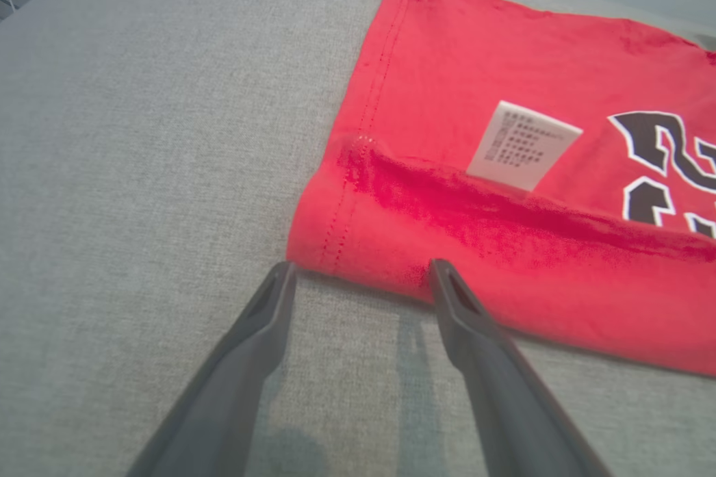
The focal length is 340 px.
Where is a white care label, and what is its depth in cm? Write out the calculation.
Location: (523, 146)
Endpoints: (483, 135), (554, 164)
Size in pixels = √((554 - 483)² + (164 - 135)²) = 77 px
Actual size ≈ 2.7 cm
Depth = focal length × actual size / size in pixels = 340 × 2.7 / 77 = 11.9 cm
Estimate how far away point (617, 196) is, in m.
0.16
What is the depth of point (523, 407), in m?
0.06
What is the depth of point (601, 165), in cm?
16.5
